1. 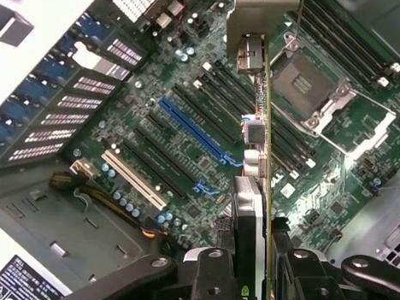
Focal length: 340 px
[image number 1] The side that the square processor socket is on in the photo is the right.
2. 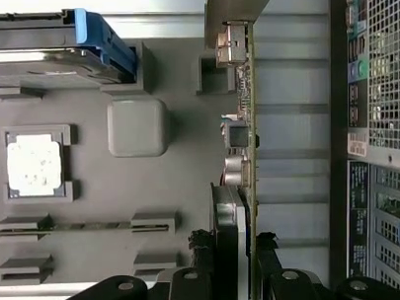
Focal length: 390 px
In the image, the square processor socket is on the left.
